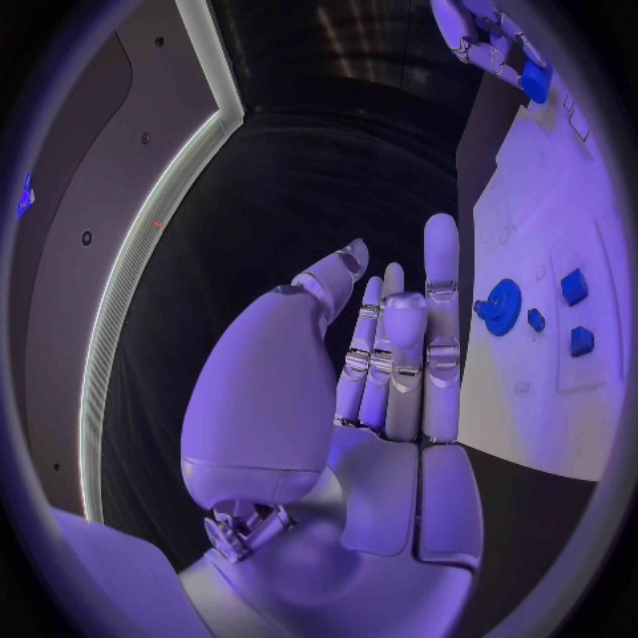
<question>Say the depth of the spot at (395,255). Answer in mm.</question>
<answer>It's roughly 608 mm from the lens.</answer>
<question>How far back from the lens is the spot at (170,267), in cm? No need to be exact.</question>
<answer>78 cm or so.</answer>
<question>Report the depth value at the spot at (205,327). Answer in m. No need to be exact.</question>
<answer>Approximately 0.65 m.</answer>
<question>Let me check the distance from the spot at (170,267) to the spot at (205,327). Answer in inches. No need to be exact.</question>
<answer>About 18 in.</answer>
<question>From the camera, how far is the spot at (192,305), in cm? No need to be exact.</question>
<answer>Close to 69 cm.</answer>
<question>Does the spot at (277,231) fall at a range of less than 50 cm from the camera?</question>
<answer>No</answer>
